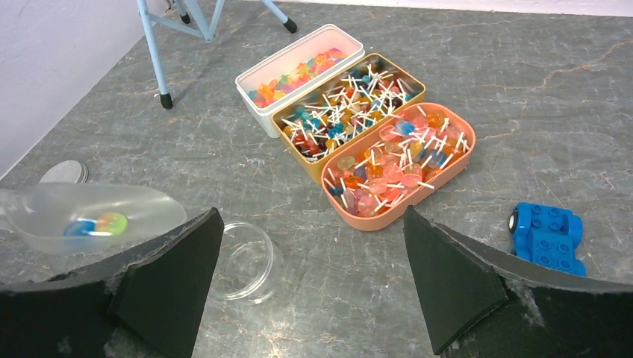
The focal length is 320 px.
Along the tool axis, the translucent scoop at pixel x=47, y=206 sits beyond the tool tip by 5.7 centimeters.
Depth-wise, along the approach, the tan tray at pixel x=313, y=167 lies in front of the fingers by 18.5 centimeters.
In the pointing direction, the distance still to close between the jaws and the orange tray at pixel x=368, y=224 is 10.7 centimeters.
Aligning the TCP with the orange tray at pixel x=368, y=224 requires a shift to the right.
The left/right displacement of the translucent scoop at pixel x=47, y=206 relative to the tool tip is 20.4 centimeters left.
